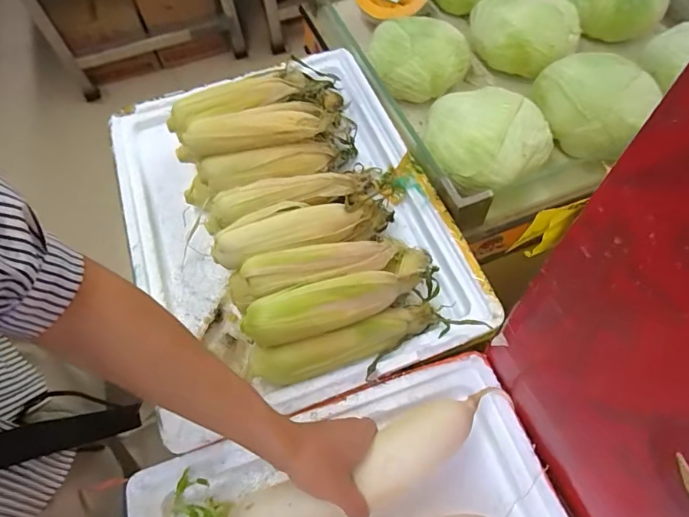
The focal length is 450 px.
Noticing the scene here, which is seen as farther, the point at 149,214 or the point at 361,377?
the point at 149,214

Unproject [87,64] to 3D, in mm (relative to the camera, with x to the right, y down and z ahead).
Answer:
(-1035, -779, 1827)

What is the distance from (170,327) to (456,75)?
656mm

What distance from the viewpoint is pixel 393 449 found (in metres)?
0.475

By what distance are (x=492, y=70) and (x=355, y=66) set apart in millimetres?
262

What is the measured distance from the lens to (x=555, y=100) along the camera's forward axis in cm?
71.6

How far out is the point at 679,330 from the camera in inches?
10.58

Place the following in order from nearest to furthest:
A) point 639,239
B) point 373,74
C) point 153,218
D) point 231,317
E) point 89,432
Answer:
1. point 639,239
2. point 89,432
3. point 231,317
4. point 153,218
5. point 373,74

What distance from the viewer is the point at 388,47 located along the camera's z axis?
803 millimetres

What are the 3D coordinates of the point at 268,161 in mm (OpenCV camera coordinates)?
(-107, -136, 636)

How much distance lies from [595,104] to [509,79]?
0.656ft

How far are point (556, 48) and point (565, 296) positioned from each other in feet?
2.023

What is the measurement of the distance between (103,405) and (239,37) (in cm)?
177.6

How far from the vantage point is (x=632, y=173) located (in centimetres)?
25.4

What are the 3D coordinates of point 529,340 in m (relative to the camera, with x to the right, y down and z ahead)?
(0.184, 0.082, 0.452)

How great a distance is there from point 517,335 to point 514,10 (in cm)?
61.6

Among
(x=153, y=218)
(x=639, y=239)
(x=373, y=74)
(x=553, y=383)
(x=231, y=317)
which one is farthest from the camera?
(x=373, y=74)

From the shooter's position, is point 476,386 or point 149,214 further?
point 149,214

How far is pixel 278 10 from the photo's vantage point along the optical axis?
190.9cm

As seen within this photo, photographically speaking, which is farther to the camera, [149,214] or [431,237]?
[149,214]

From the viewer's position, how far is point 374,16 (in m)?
0.880

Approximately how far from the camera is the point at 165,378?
36.6 centimetres

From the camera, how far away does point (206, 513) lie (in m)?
0.498
